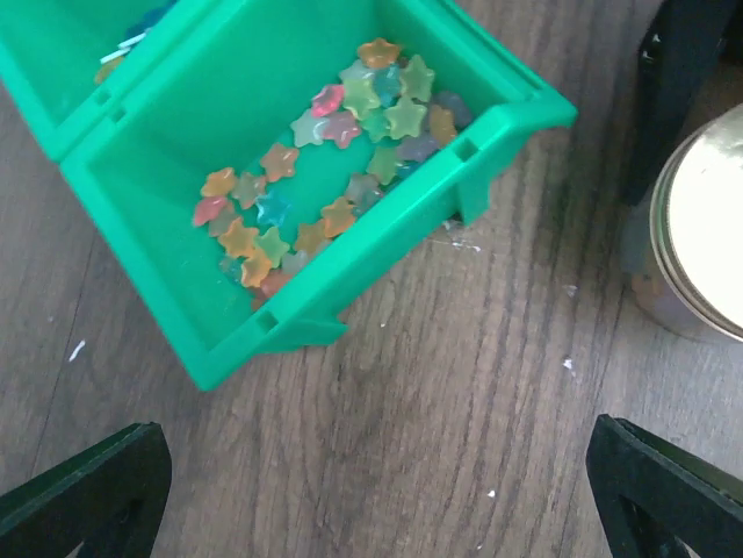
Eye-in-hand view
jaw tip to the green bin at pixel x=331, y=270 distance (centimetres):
7.4
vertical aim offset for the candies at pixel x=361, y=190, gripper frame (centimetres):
up 1.6
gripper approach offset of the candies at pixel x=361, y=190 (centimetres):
16.0
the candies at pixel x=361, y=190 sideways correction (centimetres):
left 0.8
